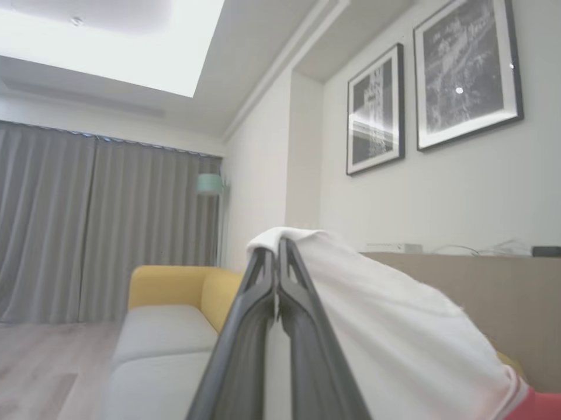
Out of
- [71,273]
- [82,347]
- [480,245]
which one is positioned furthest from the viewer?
[71,273]

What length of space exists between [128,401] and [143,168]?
305.7cm

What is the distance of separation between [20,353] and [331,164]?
8.787ft

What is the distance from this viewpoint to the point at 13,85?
2.840 m

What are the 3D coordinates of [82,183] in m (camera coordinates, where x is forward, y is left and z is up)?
(3.130, 2.229, 0.301)

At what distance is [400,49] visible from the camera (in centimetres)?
149.8

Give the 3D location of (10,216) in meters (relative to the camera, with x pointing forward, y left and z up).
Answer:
(2.787, 2.793, -0.059)

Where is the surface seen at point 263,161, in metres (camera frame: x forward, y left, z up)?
(2.388, 0.143, 0.398)

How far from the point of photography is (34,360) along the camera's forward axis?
188.0 cm

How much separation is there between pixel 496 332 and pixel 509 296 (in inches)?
4.06

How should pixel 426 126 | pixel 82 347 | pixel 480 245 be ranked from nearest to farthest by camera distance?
pixel 480 245 < pixel 426 126 < pixel 82 347

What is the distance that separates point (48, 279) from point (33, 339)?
2.432ft

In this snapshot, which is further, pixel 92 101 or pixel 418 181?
pixel 92 101

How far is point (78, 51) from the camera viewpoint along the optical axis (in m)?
2.366

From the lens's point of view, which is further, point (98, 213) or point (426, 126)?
point (98, 213)

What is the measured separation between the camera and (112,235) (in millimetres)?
3177

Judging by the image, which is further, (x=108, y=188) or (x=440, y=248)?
(x=108, y=188)

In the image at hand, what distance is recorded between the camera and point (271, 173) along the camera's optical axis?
220.8cm

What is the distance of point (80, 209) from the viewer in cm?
308.2

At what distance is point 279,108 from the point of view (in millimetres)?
2222

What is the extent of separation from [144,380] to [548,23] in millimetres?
1863

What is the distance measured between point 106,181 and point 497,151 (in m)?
3.568

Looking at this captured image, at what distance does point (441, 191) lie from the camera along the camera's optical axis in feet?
3.942
